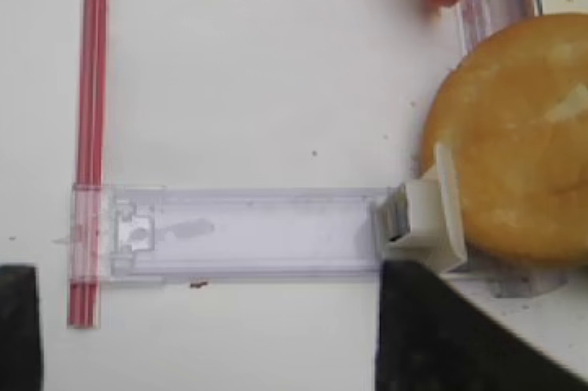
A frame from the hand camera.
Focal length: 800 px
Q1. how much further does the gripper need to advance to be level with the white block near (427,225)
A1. 5.6in.

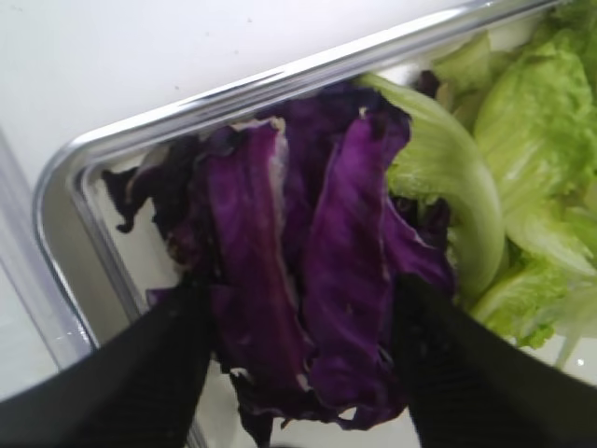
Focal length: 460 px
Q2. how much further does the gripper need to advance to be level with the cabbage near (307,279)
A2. 1.0in.

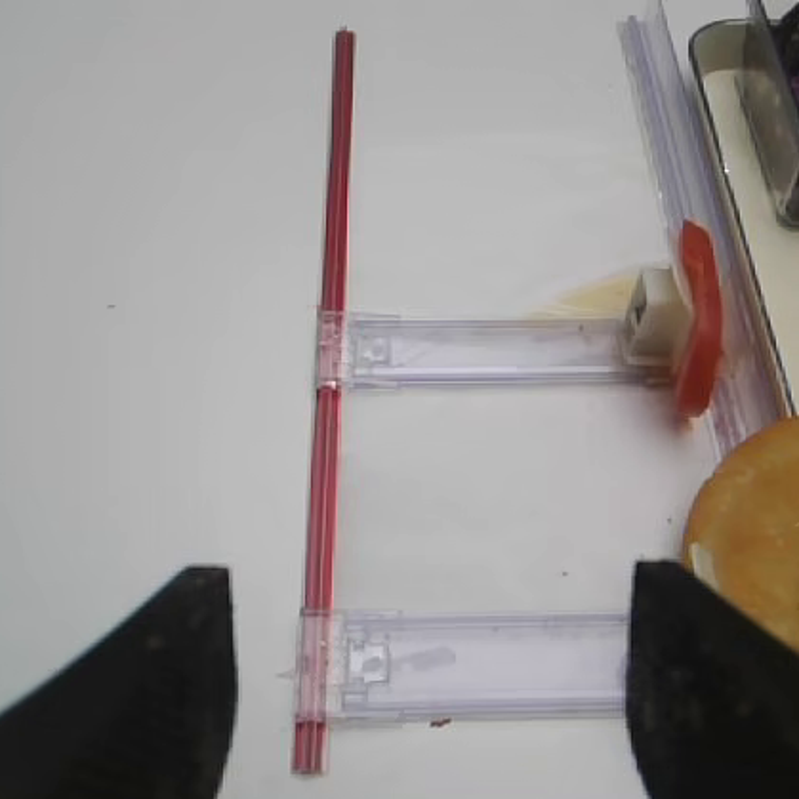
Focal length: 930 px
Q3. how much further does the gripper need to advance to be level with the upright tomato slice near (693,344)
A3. 9.1in.

